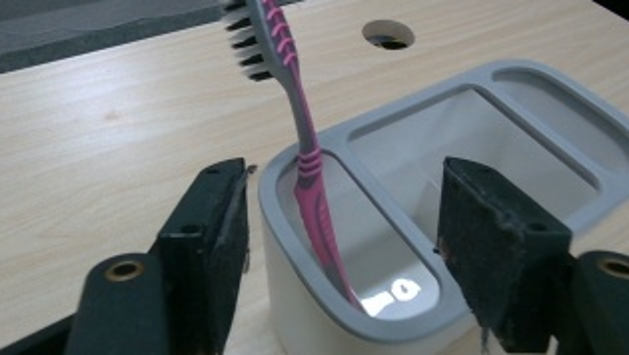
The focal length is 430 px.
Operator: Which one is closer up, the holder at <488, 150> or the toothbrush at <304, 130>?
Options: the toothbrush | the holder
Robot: the toothbrush
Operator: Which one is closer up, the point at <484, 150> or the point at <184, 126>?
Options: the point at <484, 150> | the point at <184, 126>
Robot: the point at <484, 150>
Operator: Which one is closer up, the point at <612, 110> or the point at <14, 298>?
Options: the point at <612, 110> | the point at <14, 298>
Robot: the point at <612, 110>
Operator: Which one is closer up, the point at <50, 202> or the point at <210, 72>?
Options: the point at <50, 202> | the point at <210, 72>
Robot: the point at <50, 202>
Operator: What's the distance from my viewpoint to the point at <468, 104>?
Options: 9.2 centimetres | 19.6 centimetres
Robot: 19.6 centimetres
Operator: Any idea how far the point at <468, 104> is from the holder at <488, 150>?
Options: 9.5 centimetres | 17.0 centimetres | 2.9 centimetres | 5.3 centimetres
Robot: 2.9 centimetres
